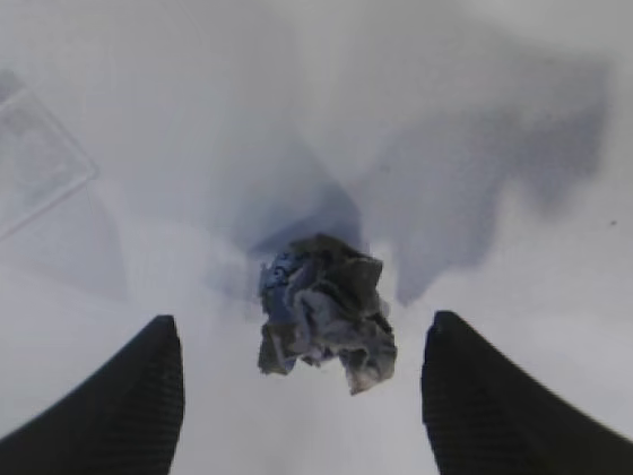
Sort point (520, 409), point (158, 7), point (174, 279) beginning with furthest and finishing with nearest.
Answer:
point (174, 279), point (158, 7), point (520, 409)

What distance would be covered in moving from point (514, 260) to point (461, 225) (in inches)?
0.65

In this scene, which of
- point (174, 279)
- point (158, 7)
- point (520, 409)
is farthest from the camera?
point (174, 279)

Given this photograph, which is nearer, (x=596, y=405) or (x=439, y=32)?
(x=439, y=32)

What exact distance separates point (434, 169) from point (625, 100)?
4.4cm

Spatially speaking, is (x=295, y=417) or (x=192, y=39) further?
(x=295, y=417)

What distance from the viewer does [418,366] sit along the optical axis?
0.486 feet

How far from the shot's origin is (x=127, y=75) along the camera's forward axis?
11.9 centimetres

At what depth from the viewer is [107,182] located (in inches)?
5.00

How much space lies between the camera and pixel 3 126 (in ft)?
0.40

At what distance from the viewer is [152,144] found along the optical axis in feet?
0.41

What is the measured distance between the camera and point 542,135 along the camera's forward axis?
128 mm

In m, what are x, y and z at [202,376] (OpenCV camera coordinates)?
(-0.030, 0.036, 0.146)

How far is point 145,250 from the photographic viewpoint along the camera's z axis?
133mm

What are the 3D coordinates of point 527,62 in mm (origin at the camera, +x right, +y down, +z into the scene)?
(46, -38, 122)

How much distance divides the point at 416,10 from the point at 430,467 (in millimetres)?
121

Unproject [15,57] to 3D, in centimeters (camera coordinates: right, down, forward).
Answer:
(-6.4, -3.9, 11.7)

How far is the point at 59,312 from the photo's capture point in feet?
0.45

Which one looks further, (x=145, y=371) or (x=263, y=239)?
(x=263, y=239)

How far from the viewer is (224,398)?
0.489 ft

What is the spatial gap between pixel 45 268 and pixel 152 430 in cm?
5.7

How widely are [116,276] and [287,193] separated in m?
0.05

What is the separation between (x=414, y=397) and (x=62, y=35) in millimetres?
122
